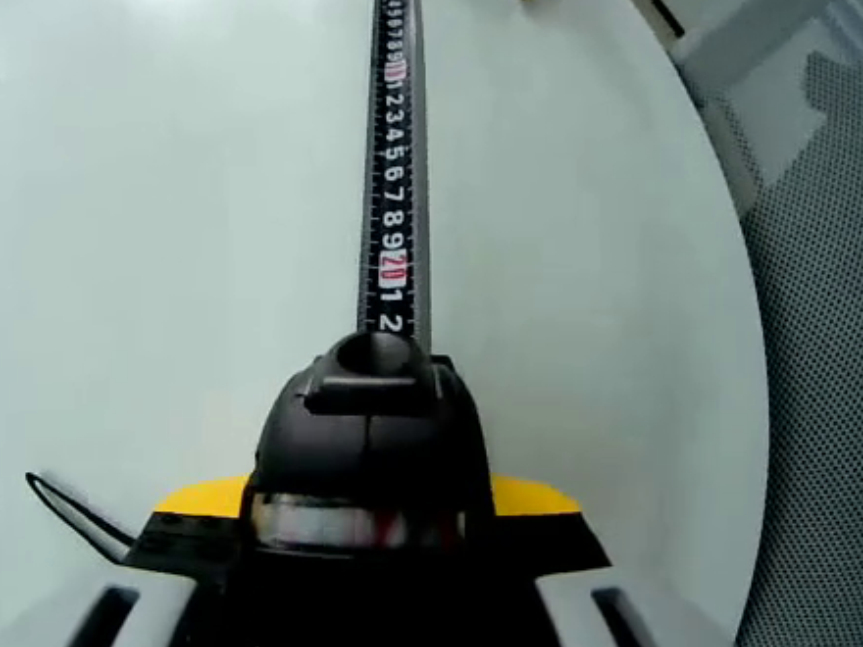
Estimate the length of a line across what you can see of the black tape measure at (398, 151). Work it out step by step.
Physical size ≈ 2.4 cm
Opposite edges: (367, 151), (424, 151)
Size in pixels = 424 - 367 = 57 px
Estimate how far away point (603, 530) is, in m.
0.121
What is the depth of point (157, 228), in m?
0.161
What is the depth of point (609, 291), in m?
0.151
